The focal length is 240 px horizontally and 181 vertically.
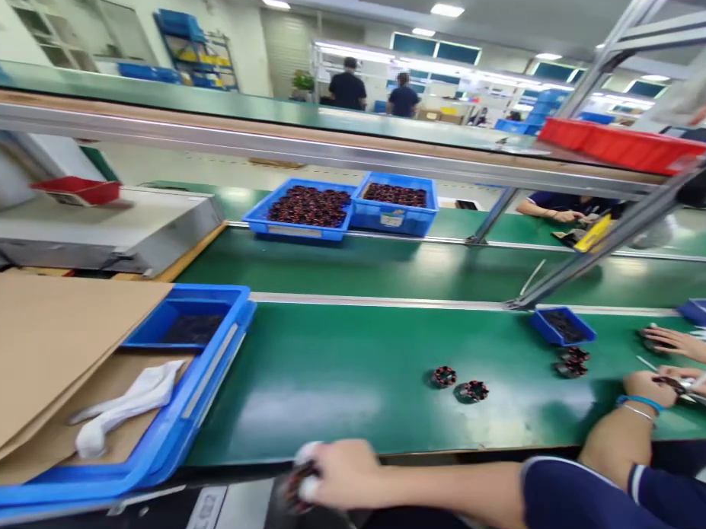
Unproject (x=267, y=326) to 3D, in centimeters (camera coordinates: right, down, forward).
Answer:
(-20.1, 19.7, 60.0)

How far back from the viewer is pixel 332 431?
0.418 m

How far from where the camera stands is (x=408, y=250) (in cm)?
98.1

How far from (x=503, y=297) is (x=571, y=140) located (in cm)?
62.4

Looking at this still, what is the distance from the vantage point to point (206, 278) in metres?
0.755

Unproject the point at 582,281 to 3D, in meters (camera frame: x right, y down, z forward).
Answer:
(1.124, 0.111, 1.035)

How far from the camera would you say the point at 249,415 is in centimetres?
45.8

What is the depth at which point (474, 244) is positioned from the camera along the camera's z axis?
1.003 meters

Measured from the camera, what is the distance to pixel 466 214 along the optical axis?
60.34 inches

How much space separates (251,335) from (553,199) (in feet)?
5.744

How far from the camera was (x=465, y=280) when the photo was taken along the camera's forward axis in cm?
84.4

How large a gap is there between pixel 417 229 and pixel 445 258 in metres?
0.213

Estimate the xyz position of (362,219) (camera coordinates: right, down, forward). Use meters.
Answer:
(0.046, -0.250, 1.010)

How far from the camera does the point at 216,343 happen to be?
0.438 metres

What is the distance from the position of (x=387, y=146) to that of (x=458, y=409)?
0.684 metres

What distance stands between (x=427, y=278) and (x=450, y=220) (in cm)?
90.7

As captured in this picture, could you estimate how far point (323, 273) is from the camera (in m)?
0.839

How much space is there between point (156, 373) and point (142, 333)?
0.319 feet
